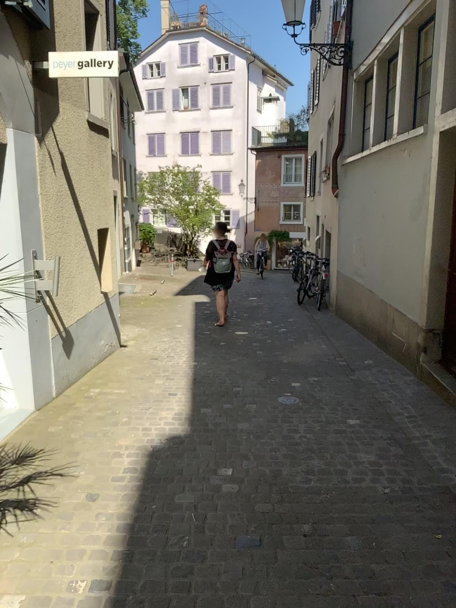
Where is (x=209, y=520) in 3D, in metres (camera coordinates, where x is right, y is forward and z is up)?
(-0.10, 2.60, -1.11)

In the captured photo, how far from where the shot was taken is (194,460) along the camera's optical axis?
326cm

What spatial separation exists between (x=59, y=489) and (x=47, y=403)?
1.55 m

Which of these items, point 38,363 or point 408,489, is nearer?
point 408,489

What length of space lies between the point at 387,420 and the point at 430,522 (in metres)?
1.38

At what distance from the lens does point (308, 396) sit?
4535 mm

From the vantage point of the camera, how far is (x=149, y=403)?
4320 millimetres

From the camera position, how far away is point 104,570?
2221mm

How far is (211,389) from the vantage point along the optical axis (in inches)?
187

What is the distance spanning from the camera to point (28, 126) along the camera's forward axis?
3771 mm

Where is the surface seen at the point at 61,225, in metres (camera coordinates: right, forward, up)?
(-1.49, 4.53, 0.68)

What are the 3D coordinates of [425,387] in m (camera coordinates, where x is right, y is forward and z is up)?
(1.80, 4.66, -0.78)

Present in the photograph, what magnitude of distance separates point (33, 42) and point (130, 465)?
3.28 m

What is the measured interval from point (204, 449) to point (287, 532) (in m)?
1.05

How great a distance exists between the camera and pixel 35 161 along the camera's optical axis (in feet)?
12.9

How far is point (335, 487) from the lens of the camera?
2.95 m

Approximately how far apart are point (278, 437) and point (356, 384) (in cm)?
146

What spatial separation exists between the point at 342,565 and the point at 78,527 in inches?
50.3

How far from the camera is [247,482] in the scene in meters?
3.00
